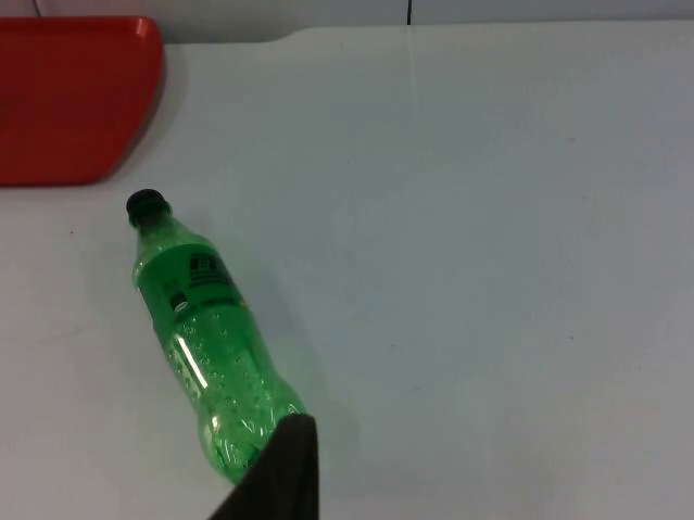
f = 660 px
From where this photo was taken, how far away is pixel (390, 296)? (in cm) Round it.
49 cm
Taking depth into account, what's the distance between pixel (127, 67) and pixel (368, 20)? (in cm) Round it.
26 cm
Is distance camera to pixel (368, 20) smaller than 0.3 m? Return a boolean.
false
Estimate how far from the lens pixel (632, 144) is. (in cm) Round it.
59 cm
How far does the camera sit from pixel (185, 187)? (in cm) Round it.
57 cm
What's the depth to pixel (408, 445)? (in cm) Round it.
41 cm
